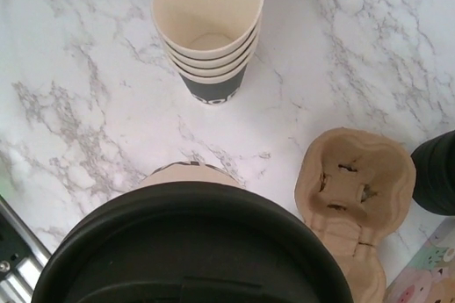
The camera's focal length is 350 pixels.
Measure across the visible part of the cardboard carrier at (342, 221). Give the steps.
True size ≈ 8.9 cm
Endpoints: (298, 209), (388, 234)
Apparent size = √((388 − 298)² + (234 − 209)²) = 93 px
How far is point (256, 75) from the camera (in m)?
0.42
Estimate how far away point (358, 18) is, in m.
0.41
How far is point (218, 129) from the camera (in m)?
0.42
